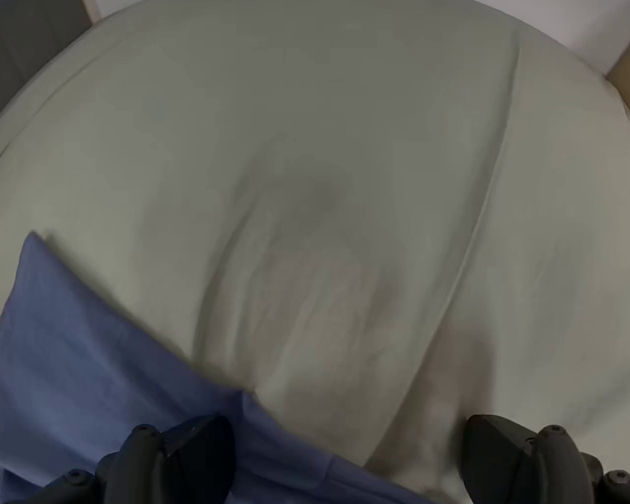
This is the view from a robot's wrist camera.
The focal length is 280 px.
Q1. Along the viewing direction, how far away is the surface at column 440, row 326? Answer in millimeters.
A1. 85 millimeters

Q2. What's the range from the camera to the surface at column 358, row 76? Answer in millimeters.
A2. 147 millimeters

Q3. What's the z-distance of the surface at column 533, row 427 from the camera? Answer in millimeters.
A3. 66 millimeters

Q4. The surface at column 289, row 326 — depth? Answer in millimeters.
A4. 88 millimeters

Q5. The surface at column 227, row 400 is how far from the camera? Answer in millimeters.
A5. 83 millimeters

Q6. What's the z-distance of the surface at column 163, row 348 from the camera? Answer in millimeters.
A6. 90 millimeters

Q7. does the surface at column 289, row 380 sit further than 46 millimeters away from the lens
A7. yes

